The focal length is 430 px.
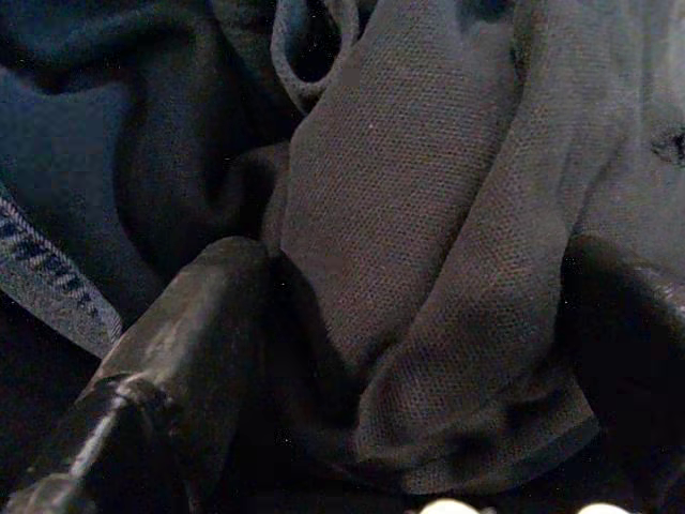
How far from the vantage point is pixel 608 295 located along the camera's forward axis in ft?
0.246

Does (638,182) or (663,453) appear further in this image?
(638,182)

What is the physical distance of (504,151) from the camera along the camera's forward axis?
8.0cm

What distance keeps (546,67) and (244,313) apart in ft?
0.243

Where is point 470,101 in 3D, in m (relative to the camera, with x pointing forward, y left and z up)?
(0.082, -0.024, 0.029)

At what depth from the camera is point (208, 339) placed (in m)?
0.064

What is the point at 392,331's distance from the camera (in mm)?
86

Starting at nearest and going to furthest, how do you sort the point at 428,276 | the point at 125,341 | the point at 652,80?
1. the point at 125,341
2. the point at 428,276
3. the point at 652,80

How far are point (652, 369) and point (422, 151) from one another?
52mm

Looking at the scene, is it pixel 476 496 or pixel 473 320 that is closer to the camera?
pixel 473 320

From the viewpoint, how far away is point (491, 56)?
0.087m

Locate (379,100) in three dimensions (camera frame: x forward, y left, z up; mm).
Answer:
(84, -7, 29)

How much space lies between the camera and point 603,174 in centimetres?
9.5

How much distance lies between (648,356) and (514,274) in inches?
0.90

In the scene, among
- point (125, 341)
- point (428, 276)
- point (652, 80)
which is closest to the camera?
point (125, 341)

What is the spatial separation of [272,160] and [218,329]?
0.153 ft

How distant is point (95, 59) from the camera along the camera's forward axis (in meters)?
0.093

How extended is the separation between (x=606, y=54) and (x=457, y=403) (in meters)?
0.081

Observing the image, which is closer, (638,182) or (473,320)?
(473,320)

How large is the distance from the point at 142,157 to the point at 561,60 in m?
0.087

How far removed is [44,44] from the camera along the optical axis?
0.086 meters

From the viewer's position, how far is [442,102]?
3.22 inches

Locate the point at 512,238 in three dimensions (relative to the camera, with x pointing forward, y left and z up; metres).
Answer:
(0.075, -0.029, 0.002)
